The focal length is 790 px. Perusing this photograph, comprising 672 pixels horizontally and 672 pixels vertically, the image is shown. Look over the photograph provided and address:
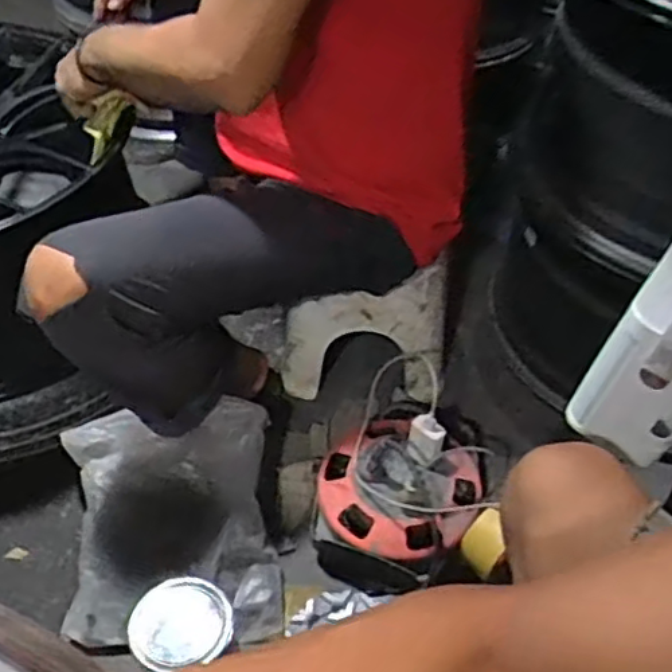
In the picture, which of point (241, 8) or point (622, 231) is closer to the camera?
point (241, 8)

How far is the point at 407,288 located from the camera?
1.035 metres

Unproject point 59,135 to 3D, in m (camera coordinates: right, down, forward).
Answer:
(-0.325, -0.236, 0.956)

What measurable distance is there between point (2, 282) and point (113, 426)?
0.219m

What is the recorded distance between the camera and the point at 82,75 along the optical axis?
0.890 meters

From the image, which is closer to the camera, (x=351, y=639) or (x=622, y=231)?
(x=351, y=639)

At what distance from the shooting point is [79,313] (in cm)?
74.1

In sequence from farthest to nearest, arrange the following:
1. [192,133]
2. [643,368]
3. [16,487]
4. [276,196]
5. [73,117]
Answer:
[192,133] > [16,487] > [73,117] > [276,196] > [643,368]

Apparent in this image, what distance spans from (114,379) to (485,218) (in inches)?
34.56

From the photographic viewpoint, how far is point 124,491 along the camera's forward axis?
941 mm

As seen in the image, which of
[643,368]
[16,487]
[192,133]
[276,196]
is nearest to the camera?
[643,368]

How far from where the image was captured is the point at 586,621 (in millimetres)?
370

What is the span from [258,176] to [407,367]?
0.353 meters

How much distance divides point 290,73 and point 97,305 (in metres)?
0.290

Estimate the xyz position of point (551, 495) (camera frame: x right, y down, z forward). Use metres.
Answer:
(0.169, 0.125, 0.610)

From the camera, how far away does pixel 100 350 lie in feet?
2.617

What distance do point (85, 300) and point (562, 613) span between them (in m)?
0.515

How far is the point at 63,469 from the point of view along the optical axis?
1056 millimetres

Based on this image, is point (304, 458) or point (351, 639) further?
point (304, 458)

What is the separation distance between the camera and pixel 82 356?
2.648 ft

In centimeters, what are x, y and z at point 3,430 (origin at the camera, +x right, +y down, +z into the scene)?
(-41.4, 11.9, 99.6)

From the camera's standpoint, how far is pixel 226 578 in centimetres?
91.6

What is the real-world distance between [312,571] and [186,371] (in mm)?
288
